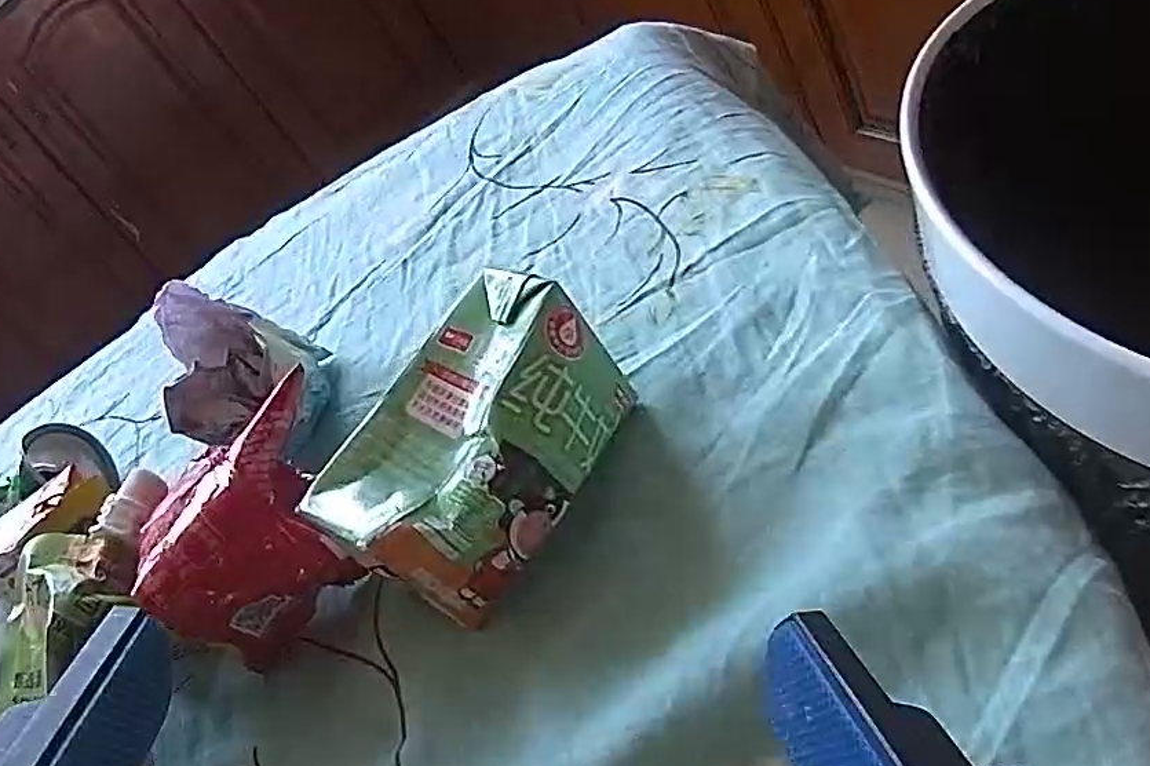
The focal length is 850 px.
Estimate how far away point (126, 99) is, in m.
1.37
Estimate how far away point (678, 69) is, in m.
0.34
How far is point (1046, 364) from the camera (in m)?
0.15
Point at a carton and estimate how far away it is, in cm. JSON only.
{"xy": [485, 437], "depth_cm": 20.0}
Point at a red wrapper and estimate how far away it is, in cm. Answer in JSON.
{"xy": [233, 568], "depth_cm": 21.1}
